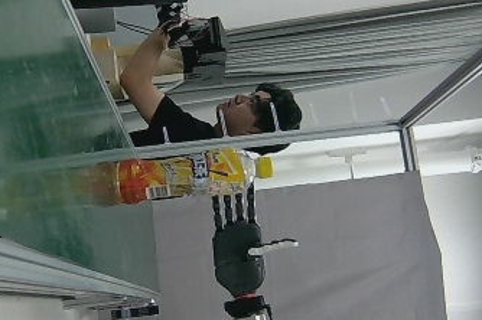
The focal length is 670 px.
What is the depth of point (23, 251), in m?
0.39
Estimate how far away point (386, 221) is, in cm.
181.4
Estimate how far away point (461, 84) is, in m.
1.45
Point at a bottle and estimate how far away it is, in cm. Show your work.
Pixel: (218, 172)
Edges: (192, 155), (195, 194)
Apparent size = √((195 - 192)² + (194 - 155)²) = 39 px
True size ≈ 5.9 cm
Depth = focal length · true size / apparent size = 670 · 5.9 / 39 = 101.4 cm
